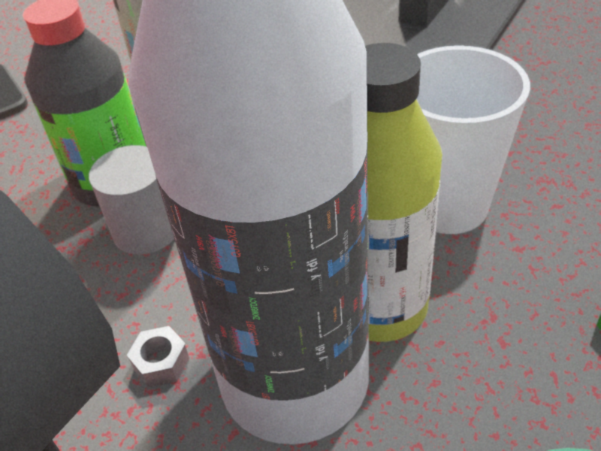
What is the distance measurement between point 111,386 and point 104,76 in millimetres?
174

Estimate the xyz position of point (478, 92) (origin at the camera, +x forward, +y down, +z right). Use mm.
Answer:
(399, -77, 102)

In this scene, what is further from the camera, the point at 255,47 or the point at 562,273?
the point at 562,273

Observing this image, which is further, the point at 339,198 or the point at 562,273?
the point at 562,273

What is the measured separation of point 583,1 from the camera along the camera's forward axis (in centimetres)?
58.7

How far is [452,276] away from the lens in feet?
1.284

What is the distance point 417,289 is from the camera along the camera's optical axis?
342 mm

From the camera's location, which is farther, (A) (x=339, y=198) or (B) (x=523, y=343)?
(B) (x=523, y=343)

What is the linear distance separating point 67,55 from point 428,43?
0.281 m

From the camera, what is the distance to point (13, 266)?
4.70 inches

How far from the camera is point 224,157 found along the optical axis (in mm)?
202

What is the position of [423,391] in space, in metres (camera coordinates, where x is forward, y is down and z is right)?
(0.342, 0.082, 0.061)

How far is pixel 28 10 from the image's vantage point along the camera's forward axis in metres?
0.385

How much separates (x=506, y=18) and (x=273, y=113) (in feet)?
1.402

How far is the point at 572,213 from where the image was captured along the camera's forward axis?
418 mm

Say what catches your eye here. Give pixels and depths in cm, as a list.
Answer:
- cup [473,140]: 35.1 cm
- bottle [77,92]: 39.2 cm

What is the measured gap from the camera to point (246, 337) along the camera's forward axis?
26.9cm

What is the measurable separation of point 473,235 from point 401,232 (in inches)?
4.75
